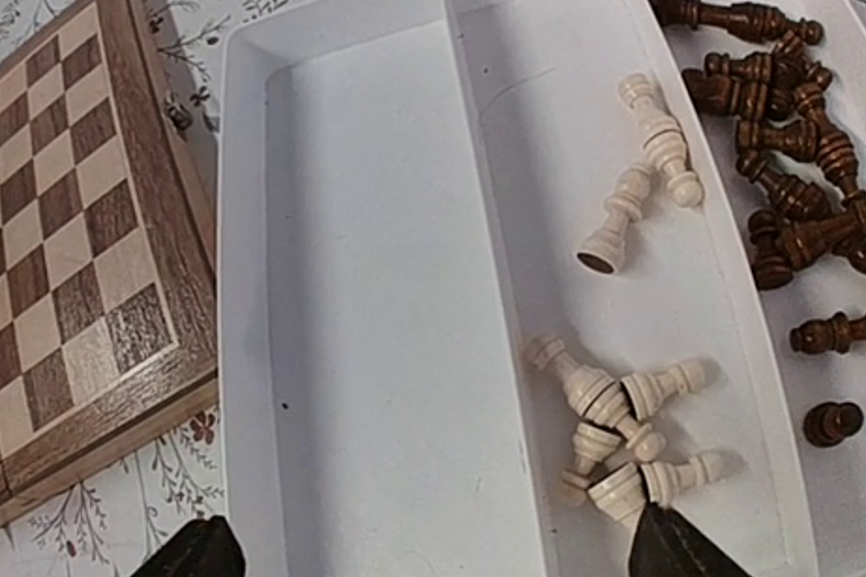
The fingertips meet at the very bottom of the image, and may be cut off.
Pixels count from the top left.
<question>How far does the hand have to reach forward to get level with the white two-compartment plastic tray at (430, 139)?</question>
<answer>Approximately 197 millimetres</answer>
